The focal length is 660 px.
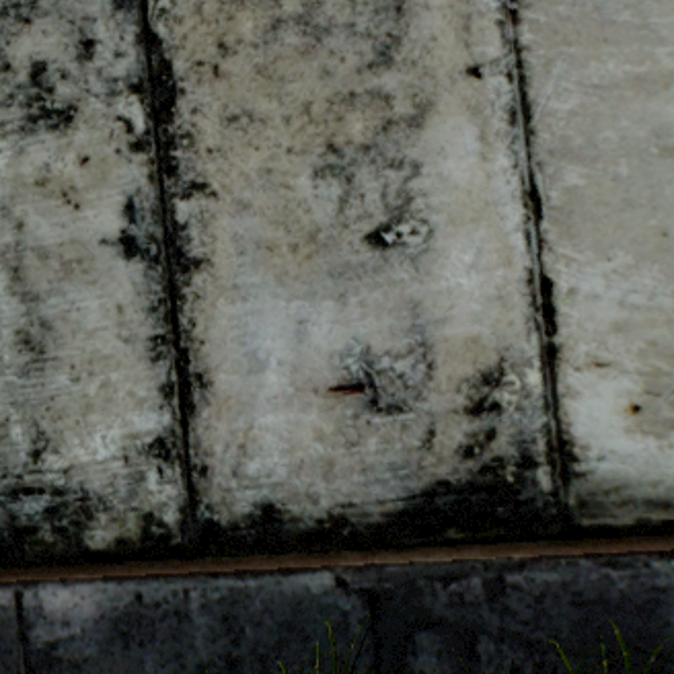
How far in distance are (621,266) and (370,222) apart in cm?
81

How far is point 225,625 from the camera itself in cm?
234

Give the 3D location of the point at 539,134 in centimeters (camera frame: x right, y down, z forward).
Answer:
(66, -67, 215)

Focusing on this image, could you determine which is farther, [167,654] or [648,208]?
[167,654]

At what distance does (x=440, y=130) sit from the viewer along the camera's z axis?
2152 millimetres

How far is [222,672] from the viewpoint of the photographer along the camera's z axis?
2.37m

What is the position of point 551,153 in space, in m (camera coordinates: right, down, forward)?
(0.70, -0.61, 2.16)

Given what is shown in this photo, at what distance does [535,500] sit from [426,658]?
622 mm

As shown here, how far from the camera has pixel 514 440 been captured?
2290mm

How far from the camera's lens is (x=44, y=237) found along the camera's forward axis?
2.20m

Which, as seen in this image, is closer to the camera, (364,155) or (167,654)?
(364,155)

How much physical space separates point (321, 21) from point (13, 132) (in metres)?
1.15

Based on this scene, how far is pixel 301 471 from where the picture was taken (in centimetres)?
231

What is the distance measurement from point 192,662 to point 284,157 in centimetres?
173

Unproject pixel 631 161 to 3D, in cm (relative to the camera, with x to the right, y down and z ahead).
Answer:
(94, -58, 216)

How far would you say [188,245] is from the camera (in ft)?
7.24

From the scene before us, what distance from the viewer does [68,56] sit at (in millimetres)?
2117

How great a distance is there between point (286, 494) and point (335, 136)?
1.22 meters

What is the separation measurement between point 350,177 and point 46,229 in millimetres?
1082

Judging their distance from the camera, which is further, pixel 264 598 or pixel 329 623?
pixel 264 598

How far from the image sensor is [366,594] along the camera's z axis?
232cm
